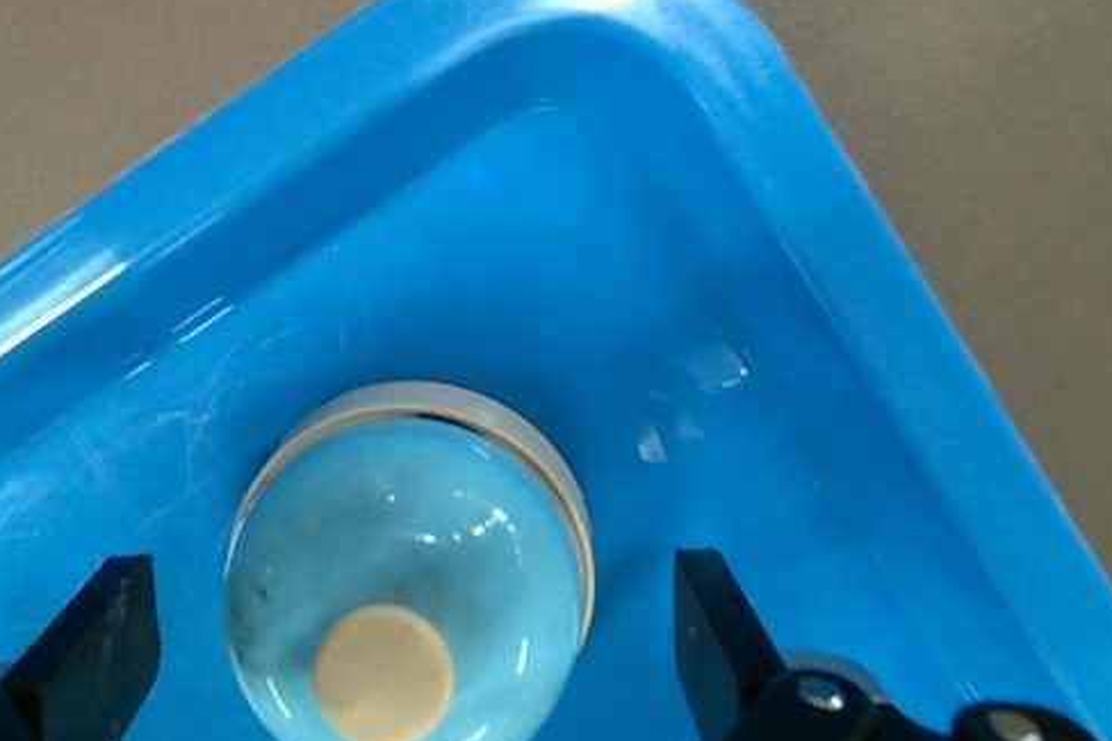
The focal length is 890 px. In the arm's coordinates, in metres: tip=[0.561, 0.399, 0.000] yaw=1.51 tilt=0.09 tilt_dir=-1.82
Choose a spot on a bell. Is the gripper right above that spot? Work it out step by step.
Bell: at (411, 582)
Where the gripper would land: (414, 568)
Offset right in the picture ≈ 0.004 m
Offset up in the picture ≈ 0.015 m
Picture right, in the arm's axes = (cos(yaw), sin(yaw)) = (cos(1.51), sin(1.51)) = (0.061, 0.998)
Picture up, in the arm's axes = (-sin(yaw), cos(yaw)) = (-0.998, 0.061)
Move = offset right * picture right + offset up * picture up = 0.004 * (0.061, 0.998) + 0.015 * (-0.998, 0.061) = (-0.015, 0.005) m
Target = tip + move = (0.561, 0.399) + (-0.015, 0.005) = (0.546, 0.404) m
Length of the move = sqrt((-0.015)^2 + 0.005^2) = 0.016 m
Lined up (within 0.02 m)? 0.016 < 0.02, so yes
